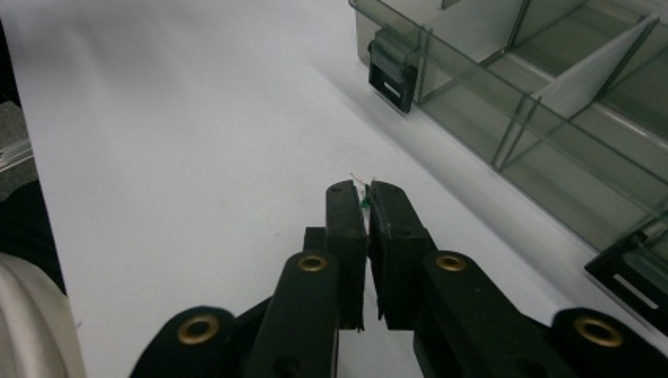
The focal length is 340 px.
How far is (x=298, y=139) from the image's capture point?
0.162 metres

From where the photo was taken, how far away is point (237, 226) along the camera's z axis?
0.461 ft

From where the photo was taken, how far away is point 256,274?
12.9 centimetres

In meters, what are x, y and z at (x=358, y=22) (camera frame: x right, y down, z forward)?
(0.012, -0.080, 0.165)

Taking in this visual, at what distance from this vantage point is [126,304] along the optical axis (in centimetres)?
12.8

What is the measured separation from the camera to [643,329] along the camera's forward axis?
0.107 m

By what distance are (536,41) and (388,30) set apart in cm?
7.7

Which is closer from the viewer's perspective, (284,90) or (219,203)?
(219,203)

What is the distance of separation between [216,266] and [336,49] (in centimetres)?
13.5

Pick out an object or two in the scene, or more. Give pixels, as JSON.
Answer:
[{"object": "small component", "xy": [363, 199]}]

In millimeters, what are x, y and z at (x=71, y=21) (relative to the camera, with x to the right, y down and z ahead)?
(-186, -119, 242)

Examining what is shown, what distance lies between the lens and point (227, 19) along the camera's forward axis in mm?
223

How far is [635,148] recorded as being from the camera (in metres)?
0.140

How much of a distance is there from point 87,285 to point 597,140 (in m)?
0.182

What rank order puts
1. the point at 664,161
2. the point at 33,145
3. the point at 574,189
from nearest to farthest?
the point at 574,189 < the point at 664,161 < the point at 33,145

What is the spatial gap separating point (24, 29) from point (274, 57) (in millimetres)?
195

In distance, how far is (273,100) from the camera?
17.8 centimetres

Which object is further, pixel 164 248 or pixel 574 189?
pixel 164 248
